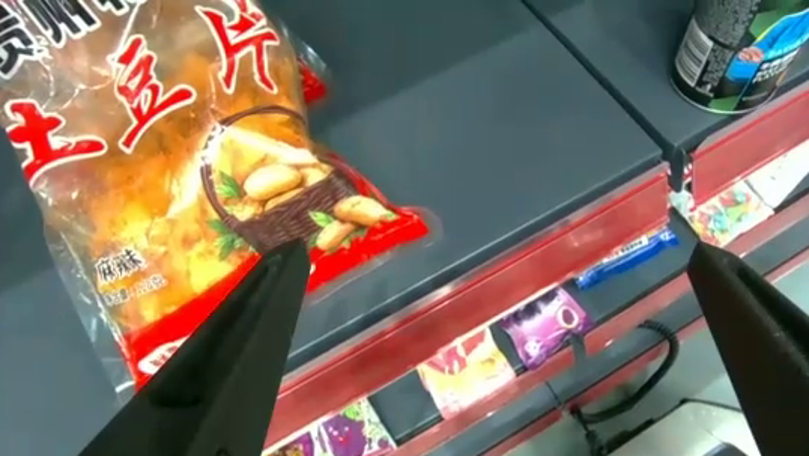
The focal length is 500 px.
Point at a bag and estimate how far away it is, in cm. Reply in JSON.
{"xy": [181, 166], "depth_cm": 23.4}
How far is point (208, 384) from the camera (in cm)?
8.2
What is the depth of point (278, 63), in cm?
25.2
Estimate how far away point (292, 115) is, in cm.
24.7
